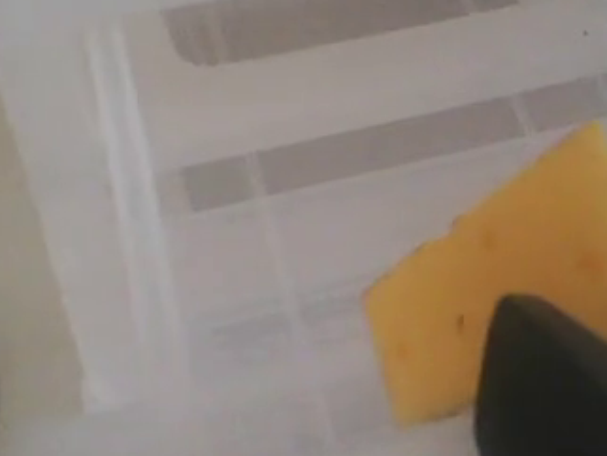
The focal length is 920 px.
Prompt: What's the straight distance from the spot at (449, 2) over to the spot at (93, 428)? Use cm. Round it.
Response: 21 centimetres

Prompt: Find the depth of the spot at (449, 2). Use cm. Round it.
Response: 24 centimetres

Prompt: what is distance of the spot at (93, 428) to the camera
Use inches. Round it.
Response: 14 inches

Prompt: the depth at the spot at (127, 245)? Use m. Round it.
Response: 0.24 metres

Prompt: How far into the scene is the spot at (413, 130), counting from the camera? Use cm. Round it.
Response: 26 centimetres

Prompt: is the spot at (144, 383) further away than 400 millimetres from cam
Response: No

